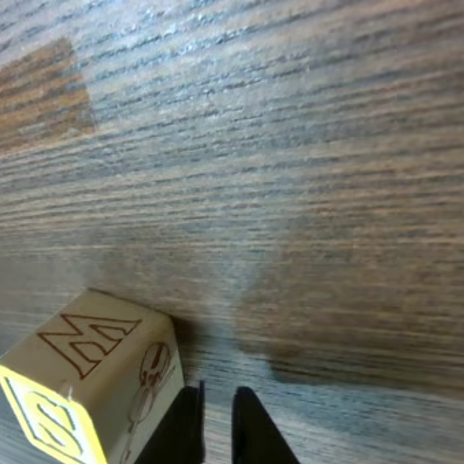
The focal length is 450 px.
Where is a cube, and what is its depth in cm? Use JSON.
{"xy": [89, 375], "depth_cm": 9.2}
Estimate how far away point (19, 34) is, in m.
0.09
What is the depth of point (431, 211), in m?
0.07
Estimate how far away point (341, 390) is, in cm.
9.2
